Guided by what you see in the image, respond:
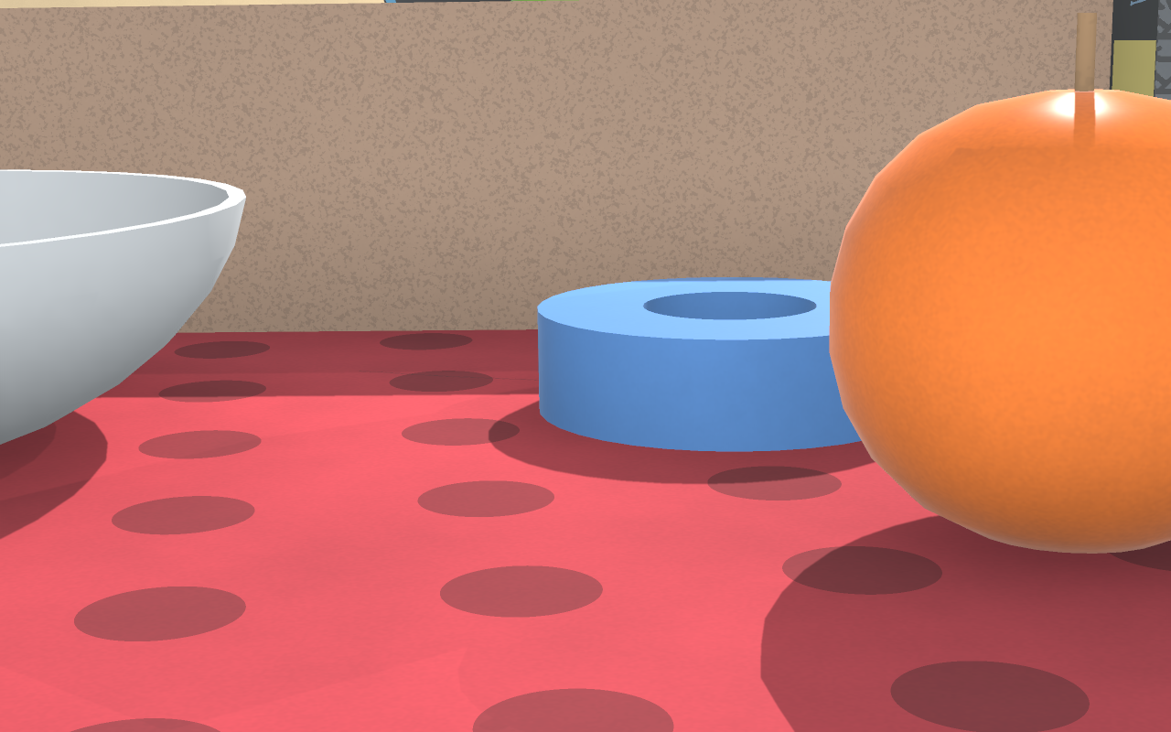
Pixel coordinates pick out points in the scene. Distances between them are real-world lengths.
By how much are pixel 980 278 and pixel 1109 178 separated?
1.9 cm

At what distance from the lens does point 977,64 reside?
0.404 m

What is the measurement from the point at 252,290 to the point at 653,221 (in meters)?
0.095

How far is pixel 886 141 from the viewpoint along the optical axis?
40.8cm

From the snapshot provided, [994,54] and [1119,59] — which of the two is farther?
[1119,59]

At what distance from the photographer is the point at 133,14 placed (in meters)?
0.407

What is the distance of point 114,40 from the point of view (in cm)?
40.8

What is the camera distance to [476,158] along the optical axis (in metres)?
0.411

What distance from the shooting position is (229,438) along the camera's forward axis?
0.315 metres

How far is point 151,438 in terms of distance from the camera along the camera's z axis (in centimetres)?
31.6

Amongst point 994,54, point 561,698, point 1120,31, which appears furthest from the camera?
point 1120,31

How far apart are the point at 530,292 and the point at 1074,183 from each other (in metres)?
0.213

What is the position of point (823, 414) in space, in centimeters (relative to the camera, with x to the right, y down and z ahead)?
(4.0, 0.8, 30.2)

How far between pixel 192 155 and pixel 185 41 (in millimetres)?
26

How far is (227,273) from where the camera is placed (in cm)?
41.8

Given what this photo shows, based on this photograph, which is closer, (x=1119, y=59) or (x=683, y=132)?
(x=683, y=132)

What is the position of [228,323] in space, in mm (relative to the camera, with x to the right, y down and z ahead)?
(-84, -10, 420)

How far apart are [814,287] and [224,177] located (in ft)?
0.476

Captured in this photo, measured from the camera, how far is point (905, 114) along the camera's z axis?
40.7 centimetres

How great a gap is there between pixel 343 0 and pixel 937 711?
886mm

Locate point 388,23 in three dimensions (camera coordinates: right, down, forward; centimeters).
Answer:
(-4.5, -7.7, 40.6)

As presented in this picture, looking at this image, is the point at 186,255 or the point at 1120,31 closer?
the point at 186,255

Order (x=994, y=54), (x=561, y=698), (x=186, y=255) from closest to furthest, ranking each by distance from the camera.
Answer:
(x=561, y=698), (x=186, y=255), (x=994, y=54)
